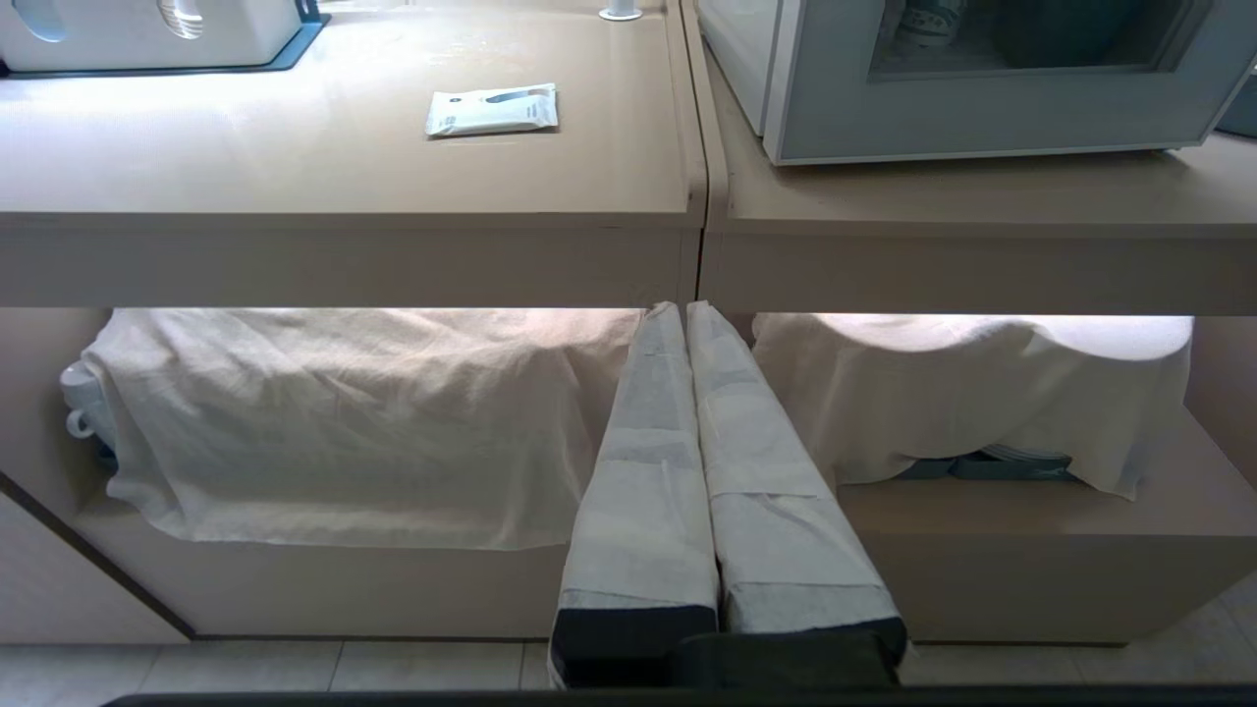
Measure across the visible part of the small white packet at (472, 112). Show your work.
Actual span ≈ 12.4 cm
Edges: (427, 116), (556, 106)
Span in the image = √((556 - 427)² + (116 - 106)²) = 129 px
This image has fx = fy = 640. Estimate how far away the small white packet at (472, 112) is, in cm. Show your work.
Distance = focal length · actual span / span in the image = 640 · 12.4 / 129 = 61.5 cm
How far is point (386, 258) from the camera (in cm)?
52.8
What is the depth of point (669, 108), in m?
0.63
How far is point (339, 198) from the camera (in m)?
0.51
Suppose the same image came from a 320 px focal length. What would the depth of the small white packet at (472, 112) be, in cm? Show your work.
Distance = focal length · actual span / span in the image = 320 · 12.4 / 129 = 30.8 cm
